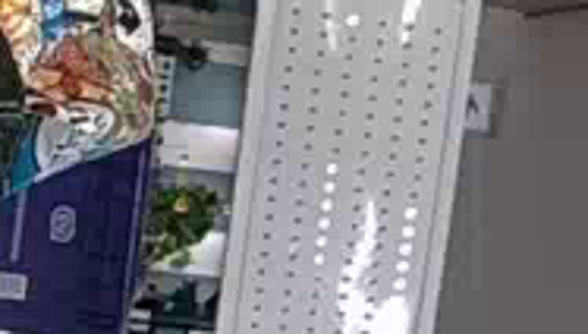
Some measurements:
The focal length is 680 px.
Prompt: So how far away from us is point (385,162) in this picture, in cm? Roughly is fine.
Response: 60 centimetres or so.

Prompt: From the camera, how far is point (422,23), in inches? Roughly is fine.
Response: It's 23 inches away.

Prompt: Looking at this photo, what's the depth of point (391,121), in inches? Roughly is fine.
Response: 23 inches, roughly.

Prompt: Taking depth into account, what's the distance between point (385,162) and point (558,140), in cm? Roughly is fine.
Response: Close to 245 centimetres.

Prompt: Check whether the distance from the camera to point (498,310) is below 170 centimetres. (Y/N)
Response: N

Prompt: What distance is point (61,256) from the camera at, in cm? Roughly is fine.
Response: Looks like 142 centimetres.

